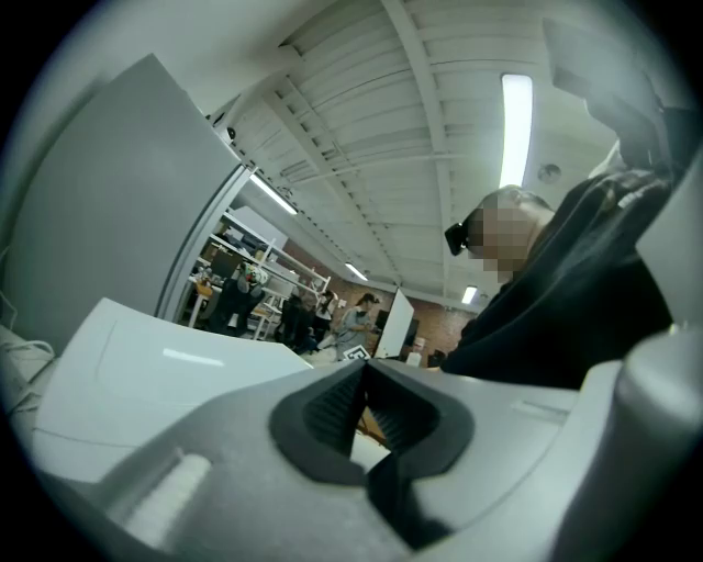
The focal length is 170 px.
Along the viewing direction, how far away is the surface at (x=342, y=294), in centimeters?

483

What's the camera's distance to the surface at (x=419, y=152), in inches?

55

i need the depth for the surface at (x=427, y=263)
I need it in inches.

140

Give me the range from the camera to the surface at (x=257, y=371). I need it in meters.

0.26

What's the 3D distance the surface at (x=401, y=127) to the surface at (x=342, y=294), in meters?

4.18

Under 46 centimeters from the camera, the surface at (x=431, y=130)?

No

